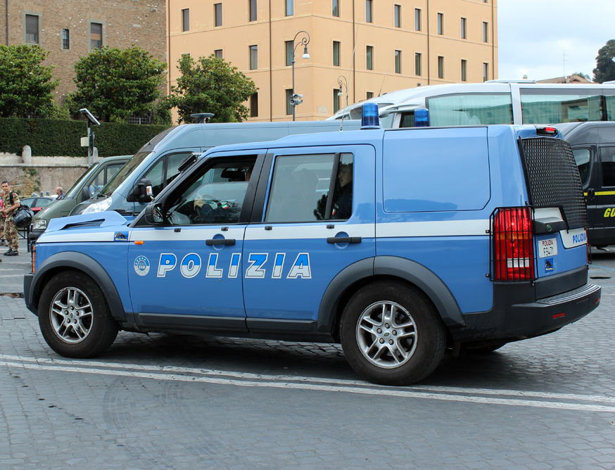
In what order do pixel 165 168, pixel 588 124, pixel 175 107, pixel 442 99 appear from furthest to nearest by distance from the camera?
1. pixel 175 107
2. pixel 442 99
3. pixel 588 124
4. pixel 165 168

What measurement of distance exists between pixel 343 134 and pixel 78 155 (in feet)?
141

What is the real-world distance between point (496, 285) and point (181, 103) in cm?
5461

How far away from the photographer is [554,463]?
14.2ft

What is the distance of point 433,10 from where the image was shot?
74.2 meters

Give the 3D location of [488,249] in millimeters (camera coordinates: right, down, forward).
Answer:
(1244, 99, 5614)

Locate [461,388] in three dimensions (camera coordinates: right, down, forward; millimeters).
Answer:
(1135, 1129, 6058)

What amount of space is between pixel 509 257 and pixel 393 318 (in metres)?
0.95

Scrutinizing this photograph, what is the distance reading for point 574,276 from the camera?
6.19 m

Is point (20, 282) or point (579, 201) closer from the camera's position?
point (579, 201)

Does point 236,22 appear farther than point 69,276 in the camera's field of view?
Yes

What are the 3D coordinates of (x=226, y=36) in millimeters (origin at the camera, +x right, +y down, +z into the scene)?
(-7031, -17136, 70633)

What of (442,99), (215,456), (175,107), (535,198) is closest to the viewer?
(215,456)

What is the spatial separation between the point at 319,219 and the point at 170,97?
52639mm

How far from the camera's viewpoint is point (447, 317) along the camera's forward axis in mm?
5729

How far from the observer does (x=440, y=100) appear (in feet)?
66.8

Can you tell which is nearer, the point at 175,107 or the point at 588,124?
the point at 588,124

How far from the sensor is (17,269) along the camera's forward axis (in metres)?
16.5

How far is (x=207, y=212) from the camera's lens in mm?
6663

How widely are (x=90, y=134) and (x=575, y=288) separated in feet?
90.7

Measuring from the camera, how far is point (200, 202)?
6.73 m

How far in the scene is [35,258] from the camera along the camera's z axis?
751cm

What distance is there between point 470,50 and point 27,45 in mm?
43999
